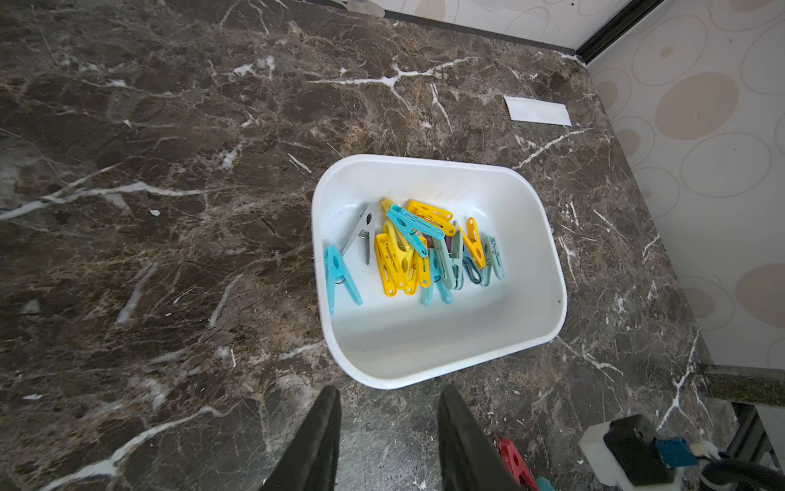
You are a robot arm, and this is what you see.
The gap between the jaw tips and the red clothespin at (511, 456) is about 0.250 m.
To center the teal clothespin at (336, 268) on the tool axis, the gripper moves 0.045 m left and 0.036 m down.
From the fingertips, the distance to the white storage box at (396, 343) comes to 0.163 m.
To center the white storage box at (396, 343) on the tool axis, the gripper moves 0.008 m right and 0.103 m down.
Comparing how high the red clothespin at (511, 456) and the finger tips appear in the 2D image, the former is lower.
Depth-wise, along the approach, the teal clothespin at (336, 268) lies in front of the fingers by 0.142 m.
